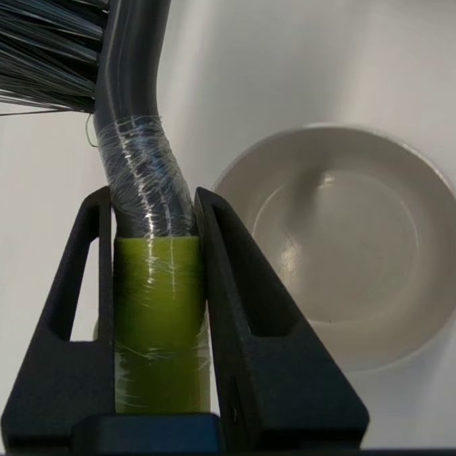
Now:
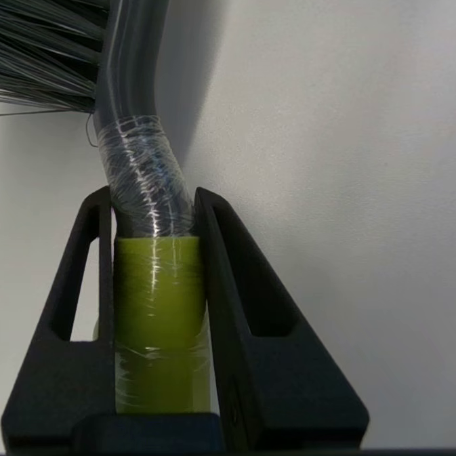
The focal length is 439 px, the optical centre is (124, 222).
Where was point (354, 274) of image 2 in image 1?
hidden
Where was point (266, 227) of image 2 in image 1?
hidden
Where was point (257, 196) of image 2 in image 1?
hidden
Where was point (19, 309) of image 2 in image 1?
[27, 234]
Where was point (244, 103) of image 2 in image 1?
hidden
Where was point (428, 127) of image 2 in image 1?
[178, 136]
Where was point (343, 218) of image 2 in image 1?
hidden
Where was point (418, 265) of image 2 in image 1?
hidden
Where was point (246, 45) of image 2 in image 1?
hidden
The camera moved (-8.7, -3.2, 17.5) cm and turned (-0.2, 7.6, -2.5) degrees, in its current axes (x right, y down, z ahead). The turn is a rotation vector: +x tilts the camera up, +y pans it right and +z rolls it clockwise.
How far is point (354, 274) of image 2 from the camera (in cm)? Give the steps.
Match in image 1: hidden, so can't triangulate
Depth by eye ≈ 13.0 cm
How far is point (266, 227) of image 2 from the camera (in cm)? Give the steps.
Match in image 1: hidden, so can't triangulate
Depth by eye ≈ 14.0 cm
